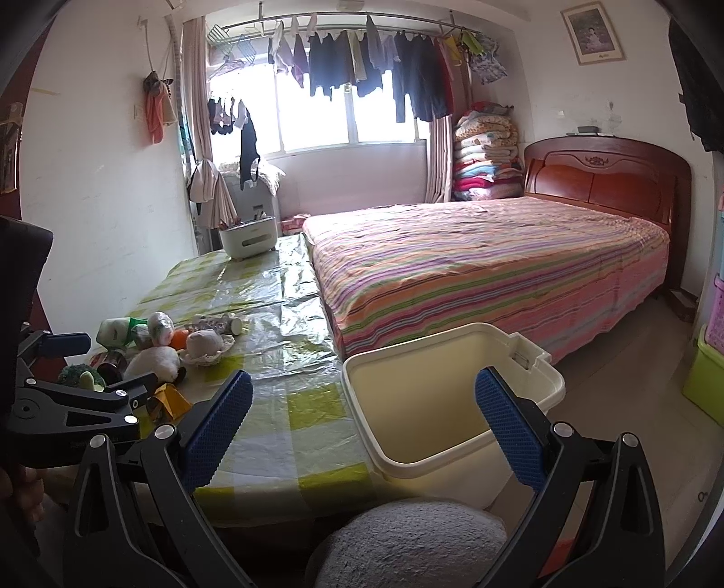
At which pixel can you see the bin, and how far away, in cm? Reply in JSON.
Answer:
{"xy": [453, 398], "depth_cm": 36.2}

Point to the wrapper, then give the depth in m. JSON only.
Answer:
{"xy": [170, 400], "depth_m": 0.217}

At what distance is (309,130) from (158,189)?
190.8 cm

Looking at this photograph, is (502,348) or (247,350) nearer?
(502,348)

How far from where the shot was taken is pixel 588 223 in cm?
103.8

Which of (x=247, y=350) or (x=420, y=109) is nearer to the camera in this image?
(x=247, y=350)

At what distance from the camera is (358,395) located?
1.057 feet

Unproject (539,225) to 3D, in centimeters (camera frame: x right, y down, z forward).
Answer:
(72.9, -29.7, 97.1)

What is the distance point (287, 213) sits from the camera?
2.764 meters

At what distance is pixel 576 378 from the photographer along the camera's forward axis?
0.756m

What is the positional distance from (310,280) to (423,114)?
2.540 metres

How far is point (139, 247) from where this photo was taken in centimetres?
91.6

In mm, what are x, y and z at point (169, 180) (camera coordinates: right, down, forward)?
(-1152, -687, 1239)

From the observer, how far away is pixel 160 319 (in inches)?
12.57

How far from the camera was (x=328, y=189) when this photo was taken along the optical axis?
9.137 feet

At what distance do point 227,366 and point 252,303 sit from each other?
21.2 centimetres

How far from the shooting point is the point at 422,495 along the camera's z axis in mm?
198

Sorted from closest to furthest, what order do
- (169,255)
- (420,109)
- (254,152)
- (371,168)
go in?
1. (169,255)
2. (254,152)
3. (420,109)
4. (371,168)

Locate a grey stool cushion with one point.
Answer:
(407, 543)

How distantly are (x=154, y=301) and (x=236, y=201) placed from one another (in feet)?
5.459
